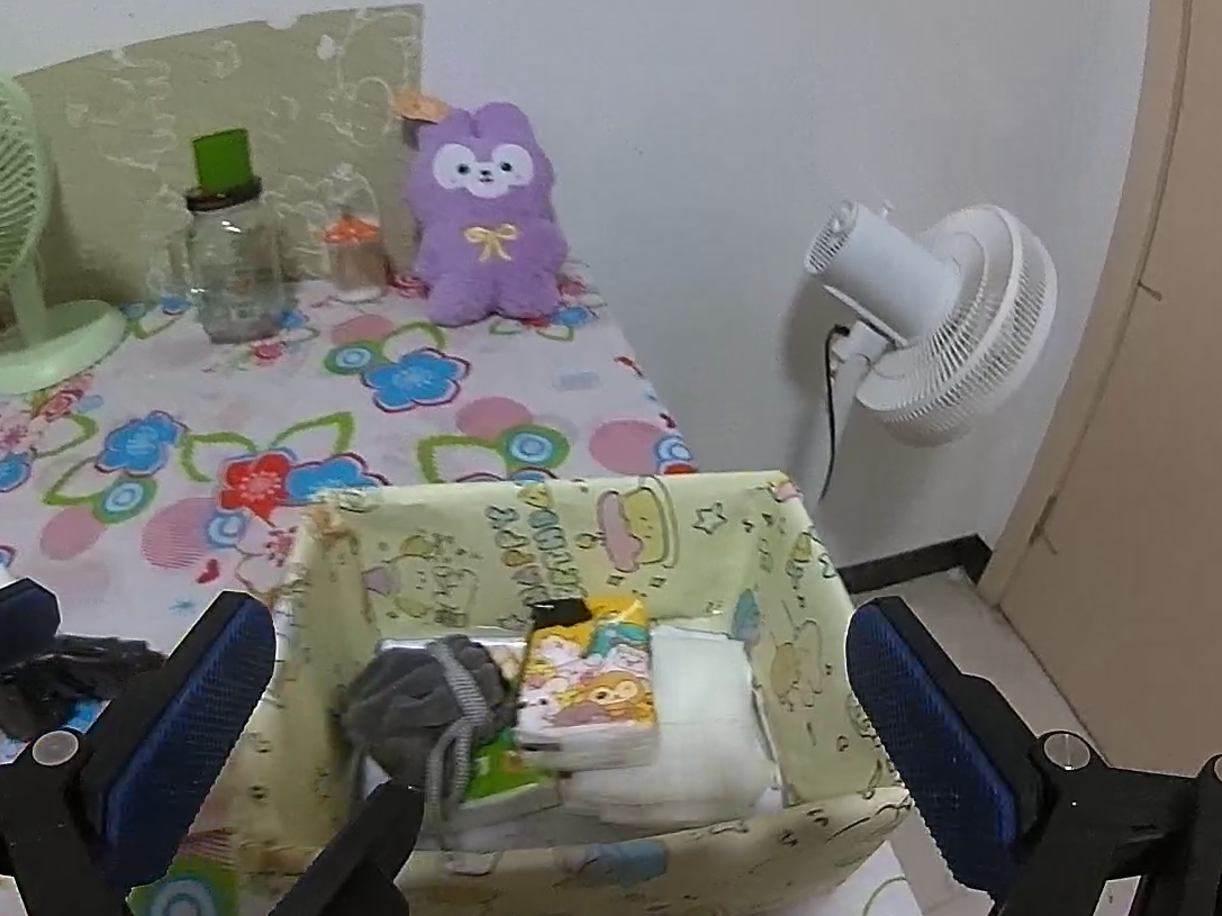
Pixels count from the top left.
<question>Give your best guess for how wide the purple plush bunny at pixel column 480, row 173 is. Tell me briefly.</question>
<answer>Roughly 12.2 cm.</answer>
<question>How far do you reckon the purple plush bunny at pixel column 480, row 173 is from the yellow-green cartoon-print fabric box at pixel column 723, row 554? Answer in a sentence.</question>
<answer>That's roughly 43.1 cm.</answer>
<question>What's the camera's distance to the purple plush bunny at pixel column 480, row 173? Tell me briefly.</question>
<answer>59.3 cm.</answer>
